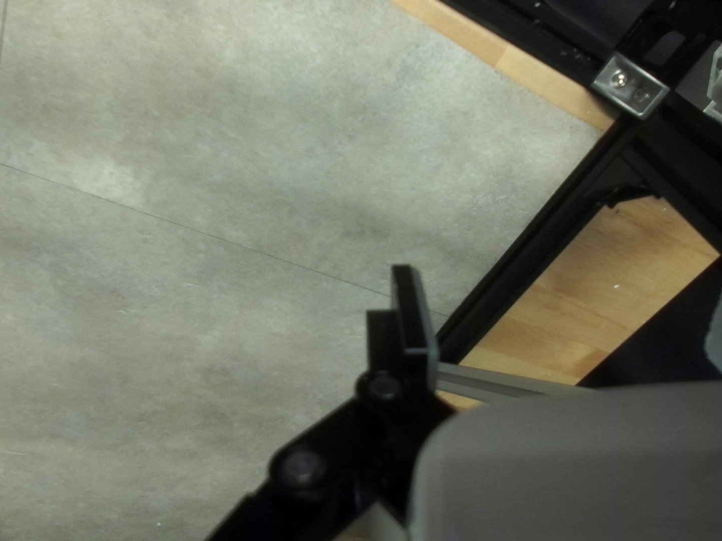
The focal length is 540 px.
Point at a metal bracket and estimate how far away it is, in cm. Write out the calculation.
Location: (630, 87)
Opposite edges: (602, 68), (656, 106)
Apparent size = sqrt((656 - 602)**2 + (106 - 68)**2) = 66 px
Actual size ~ 3.5 cm
Depth = focal length * actual size / apparent size = 540 * 3.5 / 66 = 28.6 cm
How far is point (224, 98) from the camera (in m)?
0.284
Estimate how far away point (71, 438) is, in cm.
45.5
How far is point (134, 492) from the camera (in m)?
0.515
